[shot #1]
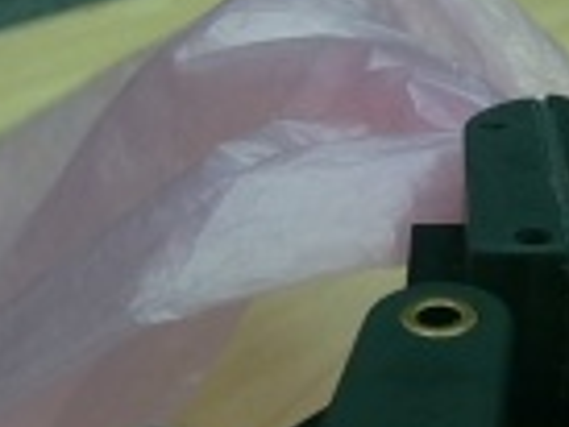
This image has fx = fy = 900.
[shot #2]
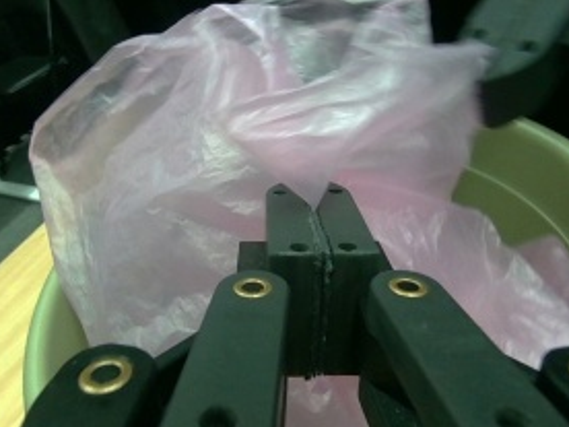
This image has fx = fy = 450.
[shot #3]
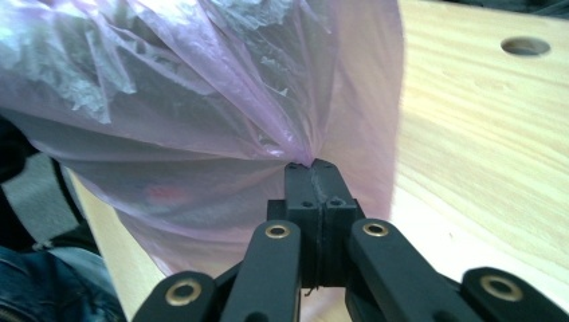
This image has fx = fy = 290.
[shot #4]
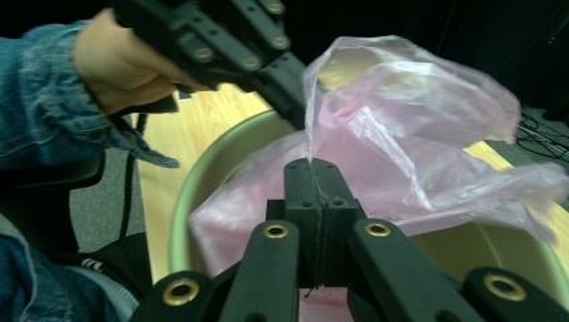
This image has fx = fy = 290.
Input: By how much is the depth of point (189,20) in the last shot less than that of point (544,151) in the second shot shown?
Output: 1.5 inches
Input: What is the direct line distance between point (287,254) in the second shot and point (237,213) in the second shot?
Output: around 1.8 inches
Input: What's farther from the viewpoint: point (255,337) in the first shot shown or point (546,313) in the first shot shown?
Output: point (255,337) in the first shot shown
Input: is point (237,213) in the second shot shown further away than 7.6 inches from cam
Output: no
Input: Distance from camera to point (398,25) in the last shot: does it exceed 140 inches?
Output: no
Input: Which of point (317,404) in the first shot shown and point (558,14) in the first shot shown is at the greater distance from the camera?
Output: point (558,14) in the first shot shown
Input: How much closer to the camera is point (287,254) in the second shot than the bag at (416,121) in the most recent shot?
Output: 2.9 inches
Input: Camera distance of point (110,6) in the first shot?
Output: around 18.3 inches
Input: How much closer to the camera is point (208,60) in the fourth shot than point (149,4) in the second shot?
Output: 50.2 inches
